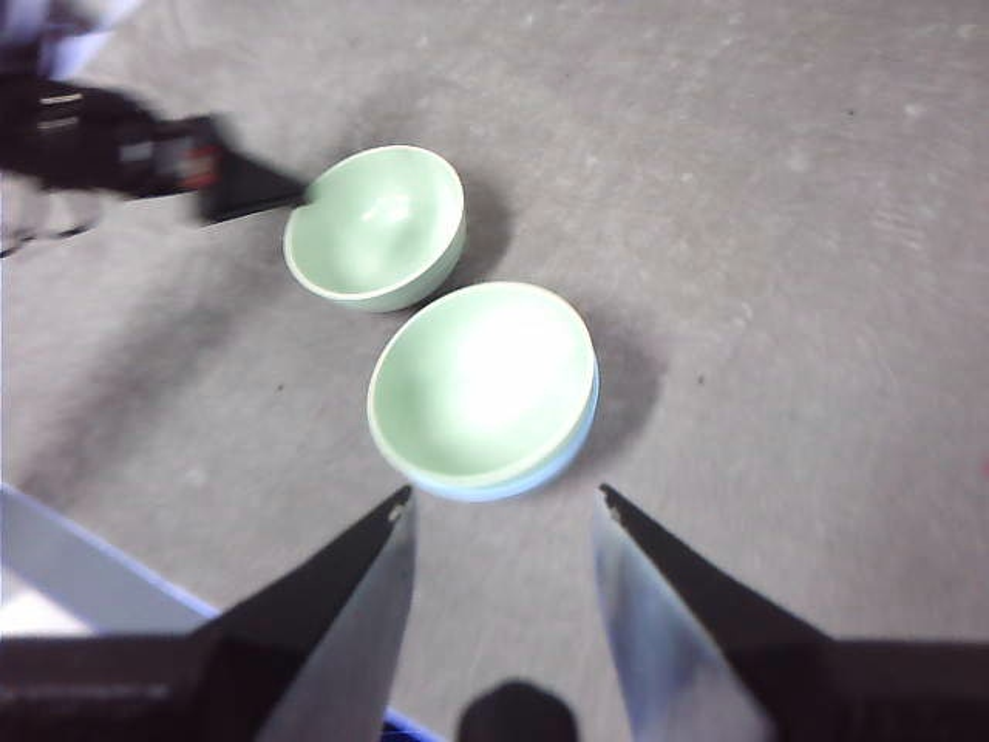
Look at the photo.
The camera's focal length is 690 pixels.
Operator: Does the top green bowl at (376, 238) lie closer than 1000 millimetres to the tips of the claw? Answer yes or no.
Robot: yes
